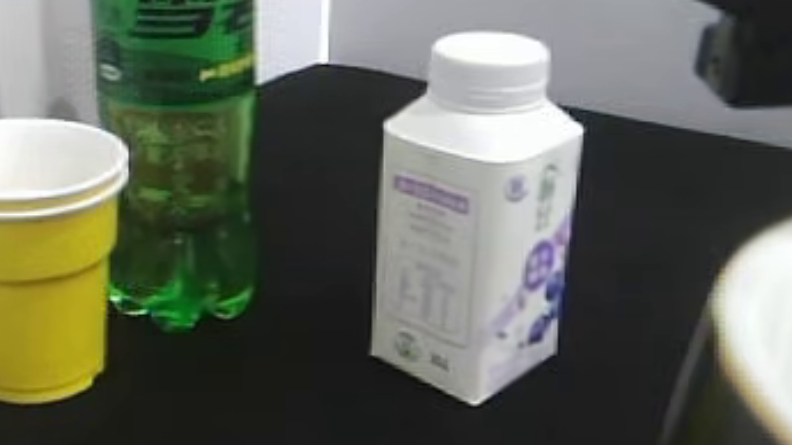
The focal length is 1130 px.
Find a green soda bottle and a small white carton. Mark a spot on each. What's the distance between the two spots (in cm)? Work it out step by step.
Green soda bottle: pixel (173, 60), depth: about 40.0 cm
Small white carton: pixel (474, 219), depth: about 38.0 cm
Difference across the image: about 11.8 cm
Depth difference = 40.0 - 38.0 = 2.0 cm
Distance = sqrt(difference across the image^2 + depth difference^2) = sqrt(11.8^2 + 2.0^2) = 12.0 cm
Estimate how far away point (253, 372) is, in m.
0.421
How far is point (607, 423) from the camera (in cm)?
39.7
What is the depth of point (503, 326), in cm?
40.1
